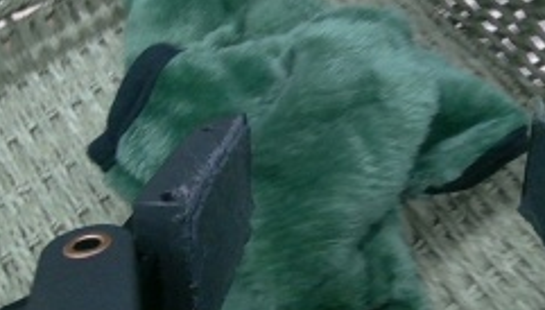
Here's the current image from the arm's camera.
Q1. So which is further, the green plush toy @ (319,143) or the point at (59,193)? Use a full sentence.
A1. Seen from the camera, of the green plush toy @ (319,143) and the point at (59,193) the further one is the point at (59,193).

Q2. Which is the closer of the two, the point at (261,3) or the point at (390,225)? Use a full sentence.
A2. Between the point at (261,3) and the point at (390,225), the one closer to the camera is the point at (390,225).

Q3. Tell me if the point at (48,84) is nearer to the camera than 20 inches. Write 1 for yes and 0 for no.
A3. 1

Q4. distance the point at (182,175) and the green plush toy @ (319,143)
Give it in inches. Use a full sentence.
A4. The point at (182,175) and the green plush toy @ (319,143) are 2.7 inches apart.

